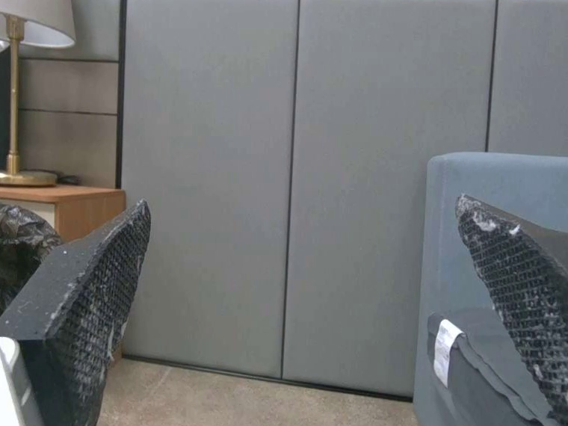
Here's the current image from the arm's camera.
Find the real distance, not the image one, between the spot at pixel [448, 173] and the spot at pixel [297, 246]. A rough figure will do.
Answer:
Estimated: 0.47m.
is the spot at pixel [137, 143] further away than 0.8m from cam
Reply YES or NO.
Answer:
YES
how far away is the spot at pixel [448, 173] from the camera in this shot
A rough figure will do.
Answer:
Somewhere near 0.93m.
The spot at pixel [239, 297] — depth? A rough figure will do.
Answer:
Somewhere near 1.22m.
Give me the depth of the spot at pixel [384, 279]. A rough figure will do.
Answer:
Maybe 1.16m.
